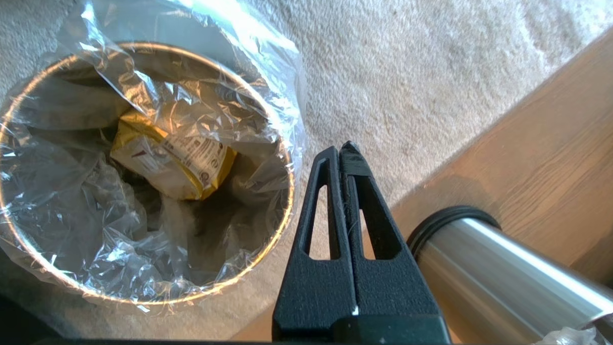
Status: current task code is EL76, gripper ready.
At what distance from the camera does point (236, 187) appear?
=> 38.9 centimetres or so.
What's the range from the camera to point (19, 203)?
=> Around 23.1 centimetres.
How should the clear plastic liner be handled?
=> Grip it gently and avoid pulling hard, since thin plastic can tear or snag.
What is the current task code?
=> The current task code is EL76.
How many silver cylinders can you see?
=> There is one silver cylinder.
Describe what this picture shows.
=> A black gripper reaches over a pale carpet next to a round bin lined with clear plastic that holds a crumpled yellow wrapper, with a wooden surface and a silver cylinder on the right.
How far away does the gold wrapper at (173, 161) sit from the point where this was shot?
=> 35.8 centimetres from the camera.
